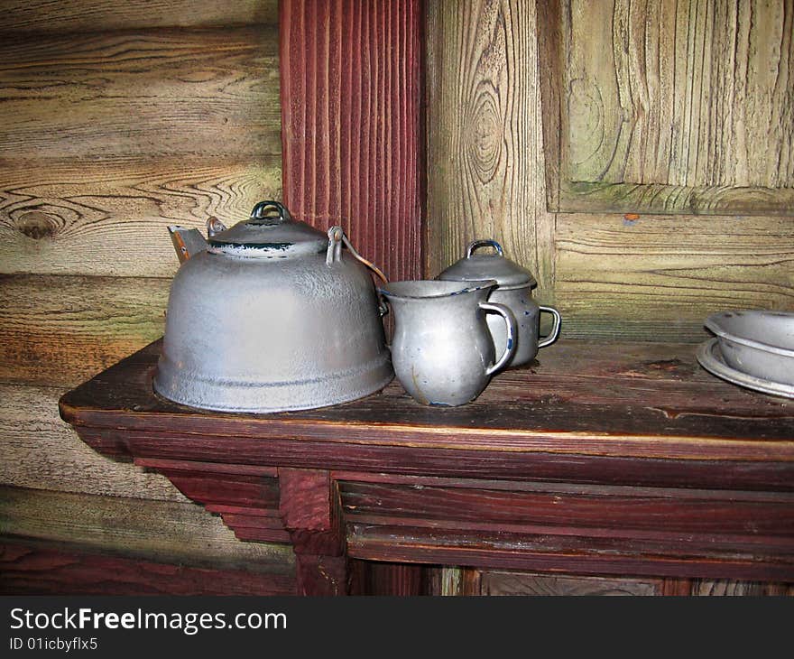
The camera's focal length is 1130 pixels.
The vector from the pot lid @ (269,235) to the chipped blue enamel rim @ (439,284) has a length of 17 cm.
The camera's distance to the chipped blue enamel rim @ (439,284) comes out to 113 cm.
The pot lid @ (269,235) sits 111 cm from the camera.
